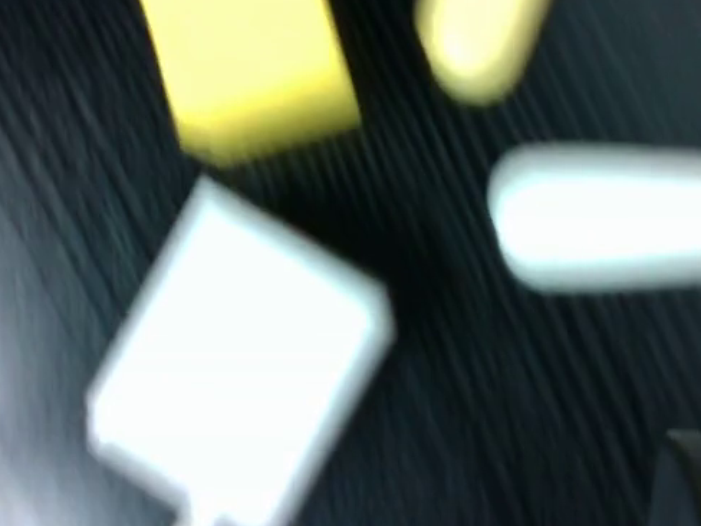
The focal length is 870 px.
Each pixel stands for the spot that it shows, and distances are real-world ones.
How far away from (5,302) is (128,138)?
49 millimetres

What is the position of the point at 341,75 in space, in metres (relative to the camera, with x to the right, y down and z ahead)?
(-0.002, -0.040, 0.187)

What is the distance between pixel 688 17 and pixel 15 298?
6.74 inches

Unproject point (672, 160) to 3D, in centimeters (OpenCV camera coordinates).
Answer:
(7.5, -2.4, 20.1)

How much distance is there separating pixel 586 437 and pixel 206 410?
86 mm

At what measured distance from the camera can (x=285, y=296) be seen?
7.32 inches

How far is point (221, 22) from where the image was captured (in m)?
0.181

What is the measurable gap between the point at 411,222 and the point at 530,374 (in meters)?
0.045

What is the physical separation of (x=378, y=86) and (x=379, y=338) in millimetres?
59

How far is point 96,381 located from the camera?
208 millimetres

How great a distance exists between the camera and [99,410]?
18.6cm

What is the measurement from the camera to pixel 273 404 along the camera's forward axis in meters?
0.183

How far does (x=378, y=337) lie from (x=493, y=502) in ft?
0.151

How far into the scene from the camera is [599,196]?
201 mm

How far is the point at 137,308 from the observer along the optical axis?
0.209m

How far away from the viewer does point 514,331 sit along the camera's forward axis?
0.661 feet

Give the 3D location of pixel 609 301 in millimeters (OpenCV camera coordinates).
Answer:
(60, 9, 200)

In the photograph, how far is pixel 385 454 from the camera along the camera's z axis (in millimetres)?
202
